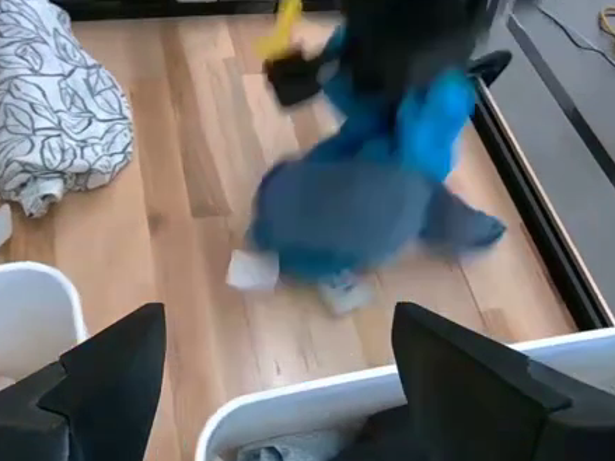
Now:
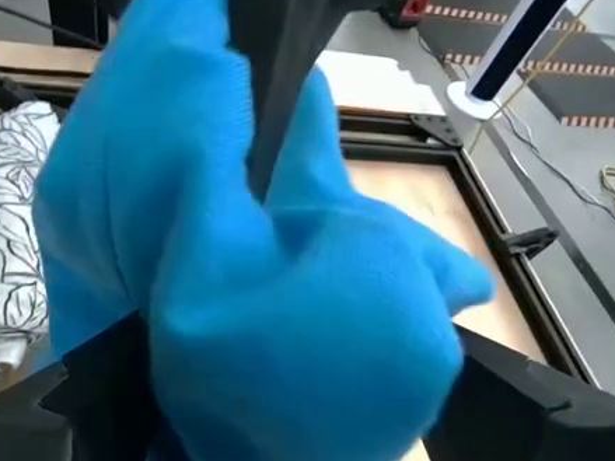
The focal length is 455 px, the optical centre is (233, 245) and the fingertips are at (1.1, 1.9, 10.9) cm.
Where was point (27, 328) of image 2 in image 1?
[61, 169]
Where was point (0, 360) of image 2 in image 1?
[47, 192]
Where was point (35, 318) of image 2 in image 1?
[66, 160]
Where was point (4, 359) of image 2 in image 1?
[49, 191]
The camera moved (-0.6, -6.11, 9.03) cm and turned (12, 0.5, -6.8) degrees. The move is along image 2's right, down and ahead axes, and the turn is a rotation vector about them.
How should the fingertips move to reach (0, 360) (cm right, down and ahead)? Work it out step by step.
In image 1: (47, 192)
Lens distortion: small
Without the rotation = (47, 192) rotated by (-12, -0.5, 6.8) degrees = (46, 266)
Shift in y = 266 - 360 = -94 px
Pixels from centre = 266 - 245 = 21 px
Depth = (focal length · move down - pixels from centre · move ahead) / shift = (455 · (-6.11) - 21 · 9.03) / (-94) = (-2780.05 - 189.63) / (-94) = -2969.68 / (-94) = 31.6 cm
Right of the camera ≈ -16.4 cm
Down from the camera ≈ 8.1 cm
From the fingertips = (right, down, depth) - fingertips = (-16.4, 8.1, 31.6) - (1.1, 1.9, 10.9) = (-17.5, 6.2, 20.7) cm
Between the fingers? no
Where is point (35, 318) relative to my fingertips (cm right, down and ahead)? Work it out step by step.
In image 1: (66, 160)
Lens distortion: small
Without the rotation = (66, 160) rotated by (-12, -0.5, 6.8) degrees = (71, 237)
Shift in y = 237 - 318 = -81 px
Pixels from centre = 237 - 245 = -8 px
Depth = (focal length · move down - pixels from centre · move ahead) / shift = (455 · (-6.11) - (-8) · 9.03) / (-81) = (-2780.05 - (-72.24)) / (-81) = -2707.81 / (-81) = 33.4 cm
Right of the camera = (x - centre x) · depth / focal length = (35 - 233) · 33.4 / 455 = -14.5 cm
Down from the camera = (y - centre y) · depth / focal length = (318 - 245) · 33.4 / 455 = 5.4 cm
From the fingertips = (right, down, depth) - fingertips = (-14.5, 5.4, 33.4) - (1.1, 1.9, 10.9) = (-15.6, 3.5, 22.5) cm
Between the fingers? no
